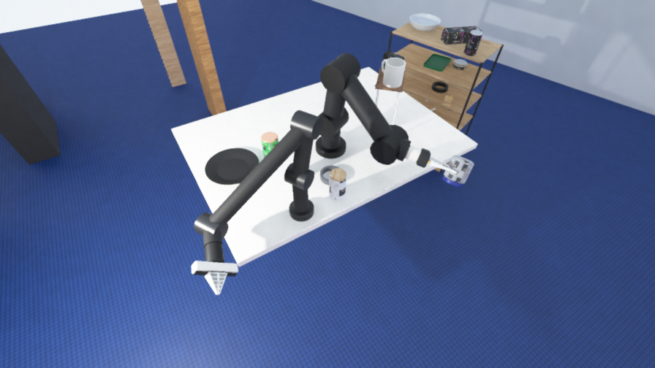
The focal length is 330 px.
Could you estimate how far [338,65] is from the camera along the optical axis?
3.837 ft

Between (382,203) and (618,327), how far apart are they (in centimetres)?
137.9

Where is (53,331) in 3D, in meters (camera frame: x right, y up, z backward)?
(-1.354, -0.732, -1.635)

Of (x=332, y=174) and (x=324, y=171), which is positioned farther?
(x=324, y=171)

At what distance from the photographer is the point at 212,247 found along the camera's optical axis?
1001 millimetres

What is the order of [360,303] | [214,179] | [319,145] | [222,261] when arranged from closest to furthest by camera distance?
[222,261] → [214,179] → [319,145] → [360,303]

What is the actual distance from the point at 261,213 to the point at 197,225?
27.4 centimetres

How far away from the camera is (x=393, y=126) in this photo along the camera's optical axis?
1.25 m

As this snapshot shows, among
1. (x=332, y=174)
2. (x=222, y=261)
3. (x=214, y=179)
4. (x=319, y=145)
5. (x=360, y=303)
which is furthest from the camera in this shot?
(x=360, y=303)

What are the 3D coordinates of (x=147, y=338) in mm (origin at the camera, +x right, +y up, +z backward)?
(-883, -758, -1621)

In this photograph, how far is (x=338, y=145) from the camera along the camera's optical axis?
149.4 centimetres

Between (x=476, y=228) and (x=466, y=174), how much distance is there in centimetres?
105.7

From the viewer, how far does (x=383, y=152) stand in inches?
48.20

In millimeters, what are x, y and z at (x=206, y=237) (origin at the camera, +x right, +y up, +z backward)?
(-375, -166, -1024)

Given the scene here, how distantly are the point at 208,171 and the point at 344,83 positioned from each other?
2.221 feet

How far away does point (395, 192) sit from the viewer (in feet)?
7.53

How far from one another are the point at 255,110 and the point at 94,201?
53.48 inches

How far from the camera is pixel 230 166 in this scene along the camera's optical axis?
1.44m

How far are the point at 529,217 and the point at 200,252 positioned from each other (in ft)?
6.86

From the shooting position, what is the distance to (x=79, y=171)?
2388 millimetres

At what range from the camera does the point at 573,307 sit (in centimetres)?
175.8

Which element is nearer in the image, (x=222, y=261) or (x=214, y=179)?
(x=222, y=261)
